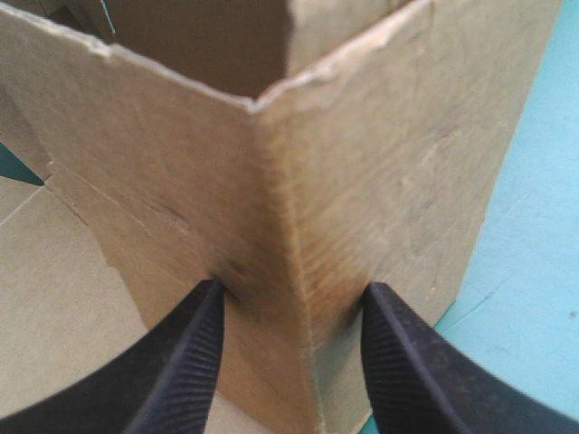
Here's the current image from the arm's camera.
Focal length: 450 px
Is the point at [475, 405] in excess of 11 centimetres from the lens?
nope
Quick one: the point at [470, 136] nearer the lens than the point at [187, 115]?
nope
The point at [276, 416] or the point at [544, 157], which one's closer?
the point at [276, 416]
what depth is the point at [465, 303] at
22.9 centimetres
How far into the scene is the point at [442, 253], counting from the camera?
16.7 centimetres
Based on this photo, what's the distance between the point at [475, 405] and the point at [465, 303]?
17.5 centimetres
Work out how far the point at [442, 253] is from the point at [187, 115].
12.4 centimetres
